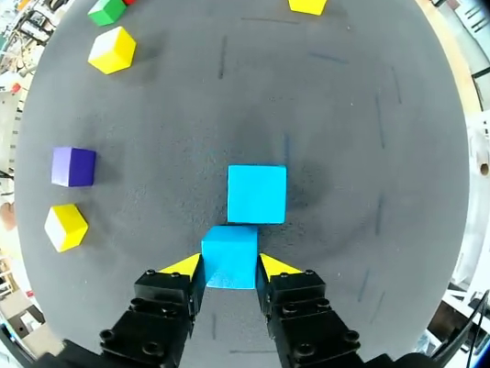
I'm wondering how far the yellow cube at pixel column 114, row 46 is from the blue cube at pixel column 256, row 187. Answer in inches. The distance is about 6.1 in.
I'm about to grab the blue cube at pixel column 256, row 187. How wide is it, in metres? Around 0.029 m, I'd say.
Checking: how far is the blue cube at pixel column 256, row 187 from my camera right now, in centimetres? I'd say 9.6 cm.
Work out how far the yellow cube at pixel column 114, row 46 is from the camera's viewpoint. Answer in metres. I'd say 0.099 m.
